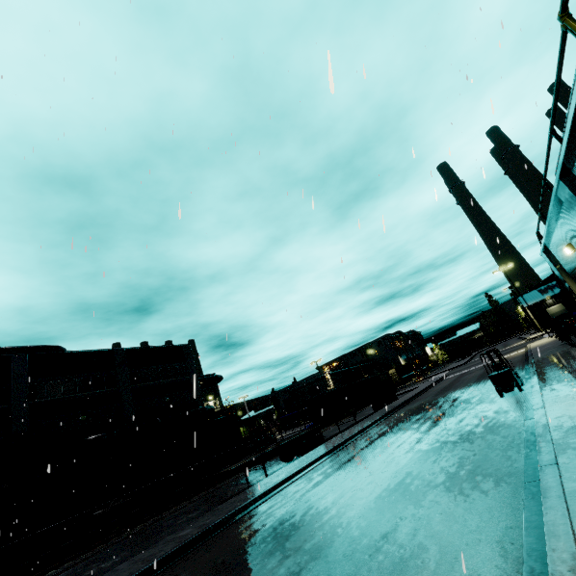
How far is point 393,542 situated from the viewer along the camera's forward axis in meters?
6.09

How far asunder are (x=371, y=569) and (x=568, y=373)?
535 inches

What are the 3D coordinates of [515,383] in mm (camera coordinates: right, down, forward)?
(11196, 4689, 14930)

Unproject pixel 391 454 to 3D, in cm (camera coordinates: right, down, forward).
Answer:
(443, 706, 1310)

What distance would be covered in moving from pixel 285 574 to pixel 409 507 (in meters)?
3.17

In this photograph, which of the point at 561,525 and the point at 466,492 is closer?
the point at 561,525

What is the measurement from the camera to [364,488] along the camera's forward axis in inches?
395

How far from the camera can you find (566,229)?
8.72 meters

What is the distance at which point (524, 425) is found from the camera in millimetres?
9643

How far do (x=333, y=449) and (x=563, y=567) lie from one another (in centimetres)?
1731

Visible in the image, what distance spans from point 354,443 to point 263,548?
1236 cm

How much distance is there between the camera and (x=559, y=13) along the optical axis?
12.8ft

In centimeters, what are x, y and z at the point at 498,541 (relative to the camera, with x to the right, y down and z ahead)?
(334, 401, 485)

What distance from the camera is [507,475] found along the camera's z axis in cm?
694

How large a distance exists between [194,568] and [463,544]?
26.0 feet

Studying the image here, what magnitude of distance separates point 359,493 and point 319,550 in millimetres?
3167

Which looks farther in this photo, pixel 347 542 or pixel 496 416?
pixel 496 416

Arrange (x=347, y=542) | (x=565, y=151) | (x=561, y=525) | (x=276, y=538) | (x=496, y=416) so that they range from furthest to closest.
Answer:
(x=496, y=416) > (x=276, y=538) > (x=347, y=542) > (x=565, y=151) > (x=561, y=525)

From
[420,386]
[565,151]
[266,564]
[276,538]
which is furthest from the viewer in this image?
[420,386]

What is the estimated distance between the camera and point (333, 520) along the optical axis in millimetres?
8441

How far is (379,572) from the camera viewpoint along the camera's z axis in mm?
5333

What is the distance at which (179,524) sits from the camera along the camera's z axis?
687 inches

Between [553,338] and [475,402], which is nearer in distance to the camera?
[475,402]
